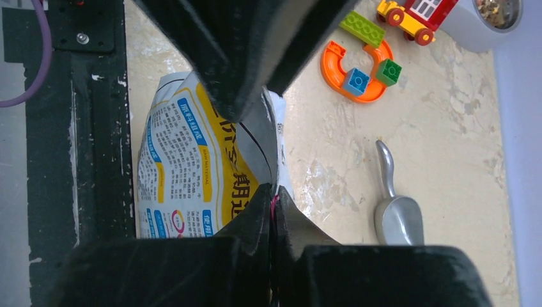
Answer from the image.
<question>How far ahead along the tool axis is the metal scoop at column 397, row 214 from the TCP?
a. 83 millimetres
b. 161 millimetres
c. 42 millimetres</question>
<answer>b. 161 millimetres</answer>
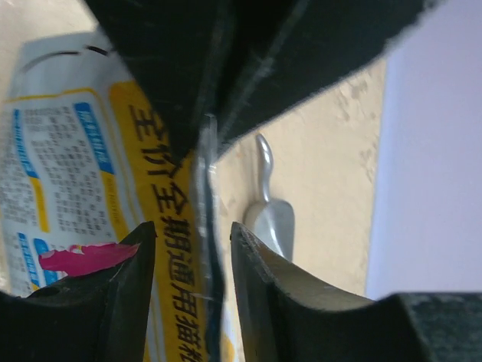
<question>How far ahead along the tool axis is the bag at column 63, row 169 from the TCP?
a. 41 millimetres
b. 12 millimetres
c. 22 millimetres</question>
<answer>a. 41 millimetres</answer>
